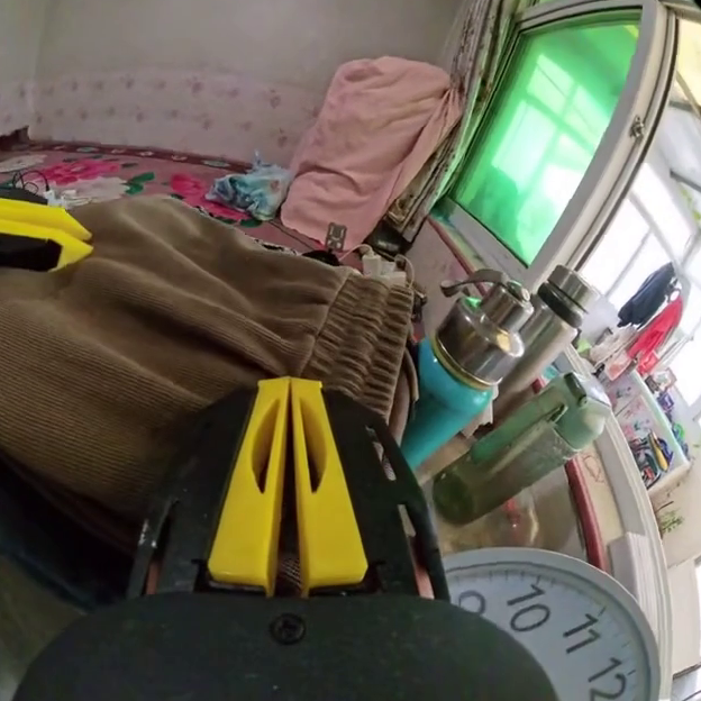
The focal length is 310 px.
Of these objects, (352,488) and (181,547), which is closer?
(181,547)

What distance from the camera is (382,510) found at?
0.07 meters

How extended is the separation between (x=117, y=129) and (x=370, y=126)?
187.0 centimetres

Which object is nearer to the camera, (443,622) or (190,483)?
(443,622)

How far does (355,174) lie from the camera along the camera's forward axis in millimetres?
1302

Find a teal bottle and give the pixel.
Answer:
(444, 407)

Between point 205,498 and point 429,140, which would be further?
point 429,140

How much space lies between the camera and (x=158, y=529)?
54 millimetres

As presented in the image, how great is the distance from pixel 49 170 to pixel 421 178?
1860 millimetres

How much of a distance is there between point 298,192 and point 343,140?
0.31 m

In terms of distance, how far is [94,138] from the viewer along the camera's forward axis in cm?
153.8

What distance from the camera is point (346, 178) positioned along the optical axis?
1.31 meters

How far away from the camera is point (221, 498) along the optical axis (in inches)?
2.59

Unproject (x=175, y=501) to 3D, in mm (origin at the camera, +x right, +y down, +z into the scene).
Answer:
(-41, 36, 62)

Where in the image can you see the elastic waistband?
(354, 328)

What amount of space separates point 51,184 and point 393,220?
5.151ft

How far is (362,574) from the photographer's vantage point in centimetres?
5.6

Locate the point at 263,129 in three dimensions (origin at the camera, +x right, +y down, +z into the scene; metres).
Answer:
(-0.517, -1.544, 1.855)

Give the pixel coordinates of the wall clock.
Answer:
(573,653)

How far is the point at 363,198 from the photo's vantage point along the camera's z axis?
4.399 feet
